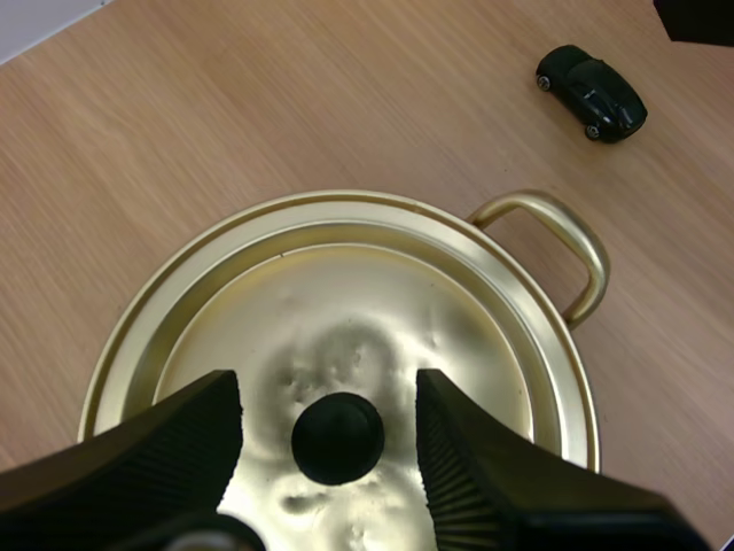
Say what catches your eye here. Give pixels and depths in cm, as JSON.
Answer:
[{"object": "car", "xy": [591, 92], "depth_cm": 24.6}, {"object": "black knob", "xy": [337, 436], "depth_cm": 13.4}]

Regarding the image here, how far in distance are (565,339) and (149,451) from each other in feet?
0.431

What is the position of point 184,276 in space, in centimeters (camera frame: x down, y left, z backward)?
(0.1, 6.8, -15.7)

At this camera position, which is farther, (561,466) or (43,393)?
(43,393)

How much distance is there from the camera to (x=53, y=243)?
0.240 m

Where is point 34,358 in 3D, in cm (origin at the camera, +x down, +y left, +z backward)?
(4.3, 17.3, -22.4)

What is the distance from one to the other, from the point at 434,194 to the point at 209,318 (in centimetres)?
14.2

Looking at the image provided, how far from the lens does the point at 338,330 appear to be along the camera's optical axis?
160mm

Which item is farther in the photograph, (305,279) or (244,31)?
(244,31)

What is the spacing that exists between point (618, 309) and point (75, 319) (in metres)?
0.286

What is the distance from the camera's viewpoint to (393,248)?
0.555 feet

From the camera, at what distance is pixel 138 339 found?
152 mm

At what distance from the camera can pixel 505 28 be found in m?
0.280

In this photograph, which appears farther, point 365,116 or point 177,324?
point 365,116

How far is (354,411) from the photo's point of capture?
13.7 centimetres

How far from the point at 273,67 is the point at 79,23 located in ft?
0.416

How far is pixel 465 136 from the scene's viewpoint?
0.852 feet

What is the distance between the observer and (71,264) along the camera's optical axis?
9.34 inches
